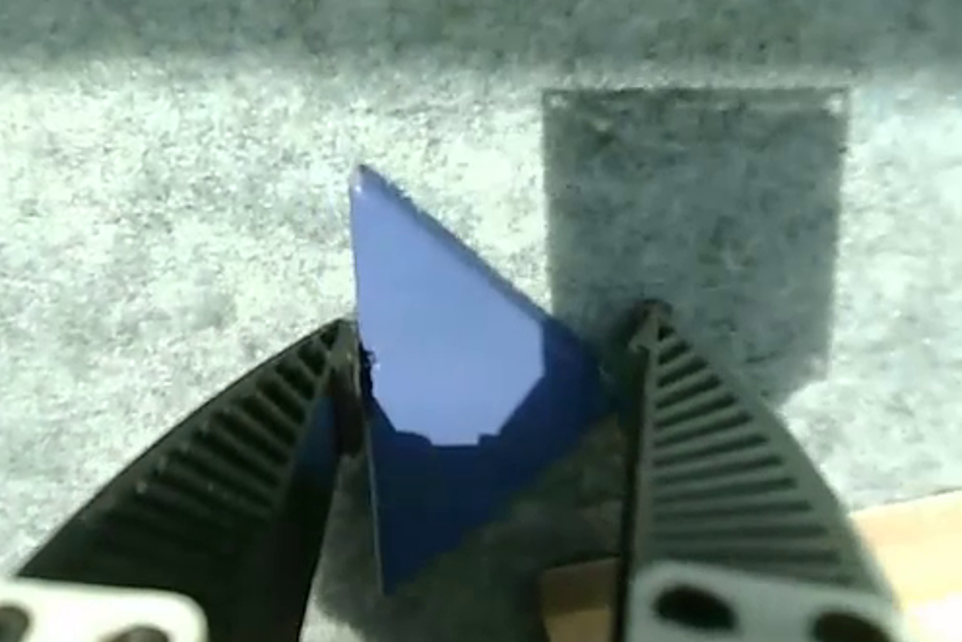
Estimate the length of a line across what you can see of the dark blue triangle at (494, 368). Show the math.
Real span ≈ 3.2 cm
Edges: (360, 379), (600, 360)
Apparent span = √((600 − 360)² + (379 − 360)²) = 241 px
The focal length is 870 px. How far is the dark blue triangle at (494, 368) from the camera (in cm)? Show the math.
Distance = focal length × real span / apparent span = 870 × 3.2 / 241 = 11.6 cm
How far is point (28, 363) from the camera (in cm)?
12.0
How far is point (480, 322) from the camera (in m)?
0.112
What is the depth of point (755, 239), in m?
0.110
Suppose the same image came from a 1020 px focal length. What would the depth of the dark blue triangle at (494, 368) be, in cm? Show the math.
Distance = focal length × real span / apparent span = 1020 × 3.2 / 241 = 13.5 cm
